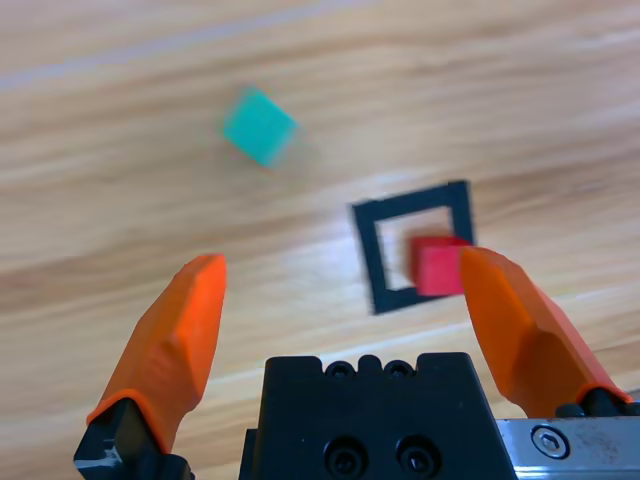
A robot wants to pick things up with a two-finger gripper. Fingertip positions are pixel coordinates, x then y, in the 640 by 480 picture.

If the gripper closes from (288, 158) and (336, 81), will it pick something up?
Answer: No

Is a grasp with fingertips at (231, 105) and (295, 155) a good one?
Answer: Yes

